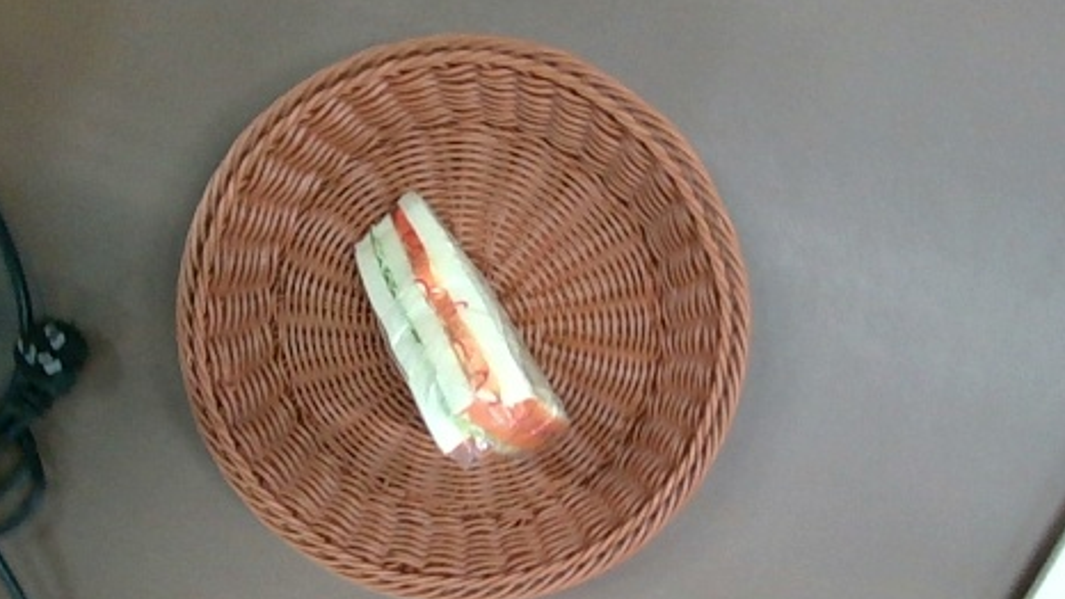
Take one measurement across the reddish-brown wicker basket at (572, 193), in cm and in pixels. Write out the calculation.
Physical size ≈ 29.2 cm
Edges: (179, 320), (748, 320)
Apparent size = 748 - 179 = 569 px
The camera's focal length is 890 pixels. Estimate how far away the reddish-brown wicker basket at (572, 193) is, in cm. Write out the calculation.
Depth = focal length × physical size / apparent size = 890 × 29.2 / 569 = 45.7 cm
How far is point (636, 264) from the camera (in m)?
0.49
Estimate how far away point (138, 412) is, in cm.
51.6
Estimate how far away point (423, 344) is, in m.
0.41
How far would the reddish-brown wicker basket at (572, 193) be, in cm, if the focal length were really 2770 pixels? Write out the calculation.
Depth = focal length × physical size / apparent size = 2770 × 29.2 / 569 = 142.2 cm
